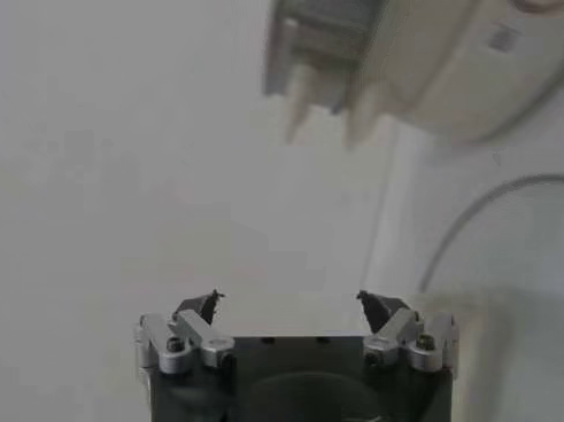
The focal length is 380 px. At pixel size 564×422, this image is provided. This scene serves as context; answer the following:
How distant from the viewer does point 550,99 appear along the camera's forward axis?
10.36 inches

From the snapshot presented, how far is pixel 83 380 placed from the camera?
1.854 ft

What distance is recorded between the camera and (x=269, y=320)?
618 millimetres

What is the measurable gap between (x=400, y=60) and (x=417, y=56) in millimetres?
12

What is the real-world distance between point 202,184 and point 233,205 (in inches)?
2.44

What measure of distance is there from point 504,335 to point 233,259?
418 millimetres

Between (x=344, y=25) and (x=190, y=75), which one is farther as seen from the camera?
(x=190, y=75)

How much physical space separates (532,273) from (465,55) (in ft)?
0.52

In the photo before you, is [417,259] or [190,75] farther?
[190,75]

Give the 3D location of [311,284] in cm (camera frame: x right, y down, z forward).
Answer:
(4.9, 12.3, 63.2)

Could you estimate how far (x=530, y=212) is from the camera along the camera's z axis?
0.27m

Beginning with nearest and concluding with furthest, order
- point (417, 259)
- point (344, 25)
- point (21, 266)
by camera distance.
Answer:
point (344, 25), point (417, 259), point (21, 266)

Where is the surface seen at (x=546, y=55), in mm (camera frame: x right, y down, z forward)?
(171, -101, 253)

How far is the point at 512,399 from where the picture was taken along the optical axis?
0.26 metres

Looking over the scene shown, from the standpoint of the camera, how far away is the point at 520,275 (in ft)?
0.90

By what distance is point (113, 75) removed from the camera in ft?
1.94

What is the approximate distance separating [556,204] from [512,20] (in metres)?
0.12

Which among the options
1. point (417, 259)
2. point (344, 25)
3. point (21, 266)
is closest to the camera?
point (344, 25)

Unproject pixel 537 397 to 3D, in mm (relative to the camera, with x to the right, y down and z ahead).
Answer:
(159, 117, 240)

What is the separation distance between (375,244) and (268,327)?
21.8cm

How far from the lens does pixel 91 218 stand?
1.921 ft

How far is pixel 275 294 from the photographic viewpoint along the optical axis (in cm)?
62.2

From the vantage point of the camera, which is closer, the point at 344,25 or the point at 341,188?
the point at 344,25
